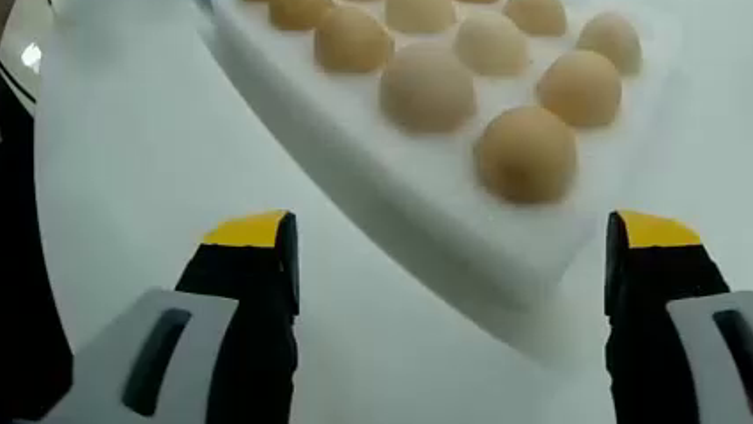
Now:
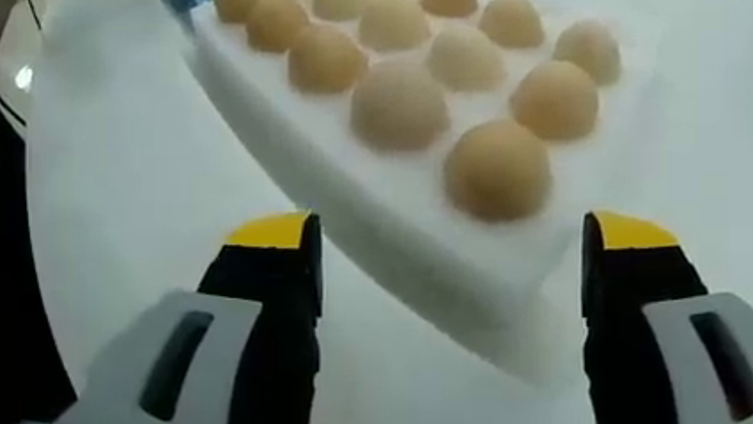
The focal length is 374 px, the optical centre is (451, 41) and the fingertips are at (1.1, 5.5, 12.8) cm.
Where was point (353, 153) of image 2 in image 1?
[380, 134]
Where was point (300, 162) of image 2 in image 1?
[323, 142]
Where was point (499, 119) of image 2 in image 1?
[526, 105]
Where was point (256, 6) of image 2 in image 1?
out of view
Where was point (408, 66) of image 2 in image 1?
[435, 50]
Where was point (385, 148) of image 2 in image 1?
[413, 130]
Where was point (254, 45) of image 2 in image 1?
[276, 24]
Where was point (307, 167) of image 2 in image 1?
[331, 147]
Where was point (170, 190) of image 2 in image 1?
[186, 169]
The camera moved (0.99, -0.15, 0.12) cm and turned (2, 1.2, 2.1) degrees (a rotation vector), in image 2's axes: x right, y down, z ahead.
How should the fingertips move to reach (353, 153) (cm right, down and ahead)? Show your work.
In image 1: (380, 134)
Lens distortion: too large to triangulate
Depth by eye ≈ 14.7 cm
Right of the camera ≈ -4.1 cm
Down from the camera ≈ 4.6 cm
Offset = (right, down, depth) − fingertips = (-4.1, 4.6, 14.7) − (1.1, 5.5, 12.8) = (-5.2, -0.9, 1.9) cm
If I closed now, would that point be between the fingertips? no
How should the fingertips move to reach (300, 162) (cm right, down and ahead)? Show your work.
In image 1: (323, 142)
Lens distortion: too large to triangulate
Depth by eye ≈ 16.0 cm
Right of the camera ≈ -7.2 cm
Down from the camera ≈ 5.7 cm
Offset = (right, down, depth) − fingertips = (-7.2, 5.7, 16.0) − (1.1, 5.5, 12.8) = (-8.3, 0.2, 3.2) cm
If I closed now, would that point be between the fingertips? no
